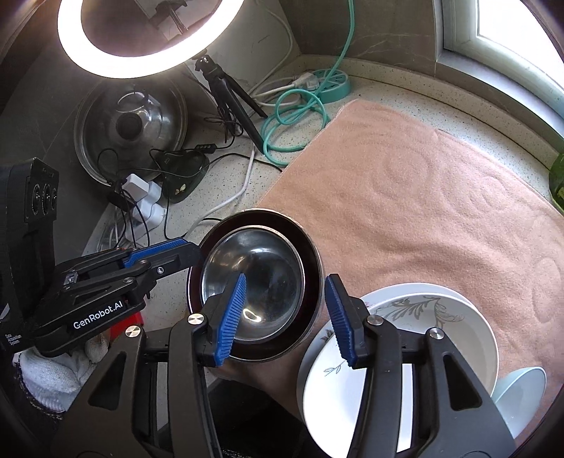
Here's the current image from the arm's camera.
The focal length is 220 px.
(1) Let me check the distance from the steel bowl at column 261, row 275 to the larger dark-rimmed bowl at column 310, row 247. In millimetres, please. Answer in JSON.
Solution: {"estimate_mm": 69}
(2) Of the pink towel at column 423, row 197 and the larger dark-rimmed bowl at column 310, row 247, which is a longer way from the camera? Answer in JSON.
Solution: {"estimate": "pink towel"}
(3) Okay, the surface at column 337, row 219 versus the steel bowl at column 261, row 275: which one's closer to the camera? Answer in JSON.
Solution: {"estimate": "steel bowl at column 261, row 275"}
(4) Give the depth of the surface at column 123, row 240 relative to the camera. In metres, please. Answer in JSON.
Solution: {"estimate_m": 0.434}
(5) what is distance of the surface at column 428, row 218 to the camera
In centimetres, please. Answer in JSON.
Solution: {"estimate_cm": 21.1}
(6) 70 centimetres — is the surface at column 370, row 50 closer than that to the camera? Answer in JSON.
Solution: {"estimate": true}
